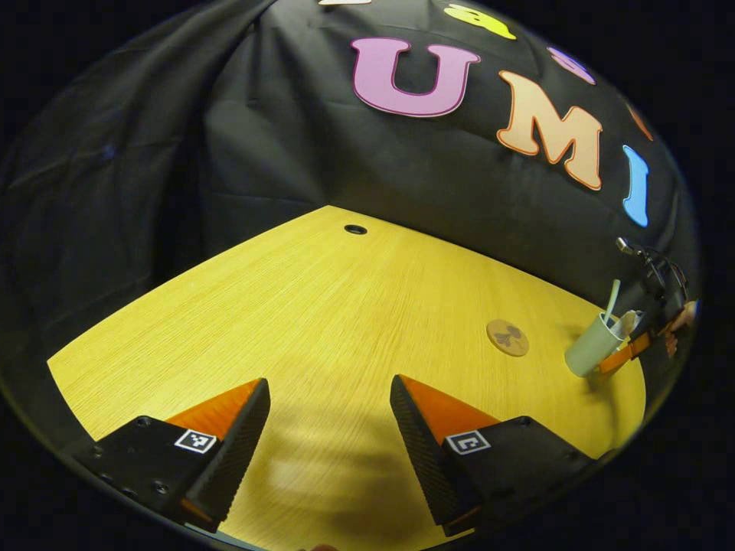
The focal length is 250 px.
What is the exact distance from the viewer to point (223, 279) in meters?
0.280

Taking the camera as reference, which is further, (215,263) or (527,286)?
(527,286)

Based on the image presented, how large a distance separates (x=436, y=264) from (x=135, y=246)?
0.747 metres

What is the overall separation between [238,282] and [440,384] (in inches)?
10.88

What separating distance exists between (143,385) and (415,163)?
68.1 centimetres

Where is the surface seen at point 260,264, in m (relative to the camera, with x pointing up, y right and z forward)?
(0.019, -0.156, 0.334)

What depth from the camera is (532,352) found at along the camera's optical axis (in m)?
0.296

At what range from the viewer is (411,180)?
0.583 meters

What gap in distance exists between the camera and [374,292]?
34.1 cm

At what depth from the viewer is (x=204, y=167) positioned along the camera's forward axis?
21.13 inches

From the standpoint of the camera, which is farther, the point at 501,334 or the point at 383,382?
the point at 501,334

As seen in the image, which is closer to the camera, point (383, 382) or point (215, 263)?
point (383, 382)

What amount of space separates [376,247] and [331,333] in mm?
276

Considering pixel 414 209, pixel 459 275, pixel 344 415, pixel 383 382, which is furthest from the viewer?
pixel 414 209

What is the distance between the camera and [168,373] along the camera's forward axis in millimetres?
141

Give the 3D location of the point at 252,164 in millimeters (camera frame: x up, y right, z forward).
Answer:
(360, -310, 566)

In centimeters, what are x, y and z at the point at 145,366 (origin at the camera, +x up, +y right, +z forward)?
(-9.3, -19.3, 13.4)

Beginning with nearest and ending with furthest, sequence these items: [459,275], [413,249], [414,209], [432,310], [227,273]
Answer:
[227,273], [432,310], [459,275], [413,249], [414,209]

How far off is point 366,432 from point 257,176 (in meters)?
0.702

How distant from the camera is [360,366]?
220mm

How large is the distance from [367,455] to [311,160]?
70.6cm

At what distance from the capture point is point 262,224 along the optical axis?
2.189 ft

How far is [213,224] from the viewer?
63.7 centimetres
